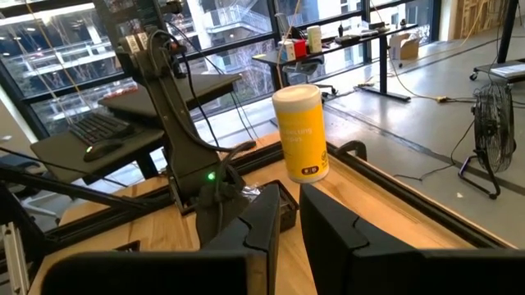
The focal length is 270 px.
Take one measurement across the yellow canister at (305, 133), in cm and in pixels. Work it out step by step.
True span ≈ 9.9 cm
Endpoints: (280, 136), (324, 131)
Apparent span = √((324 - 280)² + (136 - 131)²) = 44 px
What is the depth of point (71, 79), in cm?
306.6
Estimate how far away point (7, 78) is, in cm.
283.5
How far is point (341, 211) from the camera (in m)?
0.078
